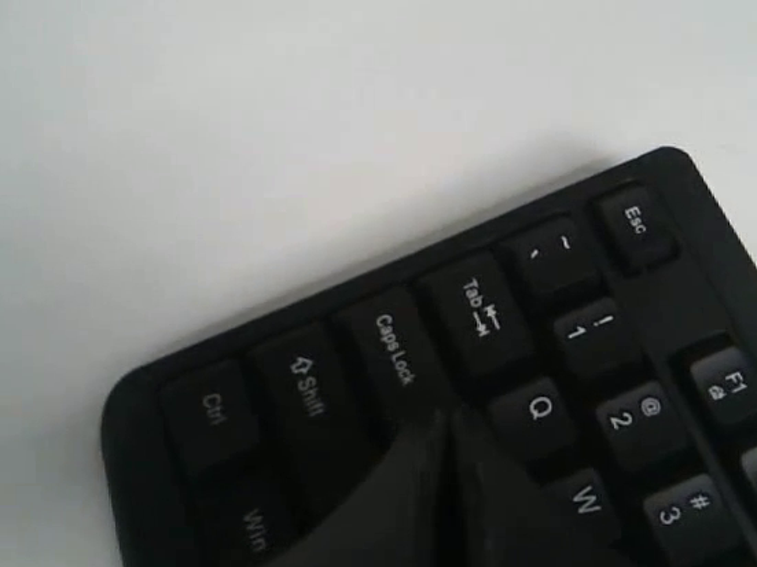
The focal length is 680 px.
In image space, the end effector points at the keyboard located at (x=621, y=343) after moving up.
The side of the gripper that the keyboard is on is the right.
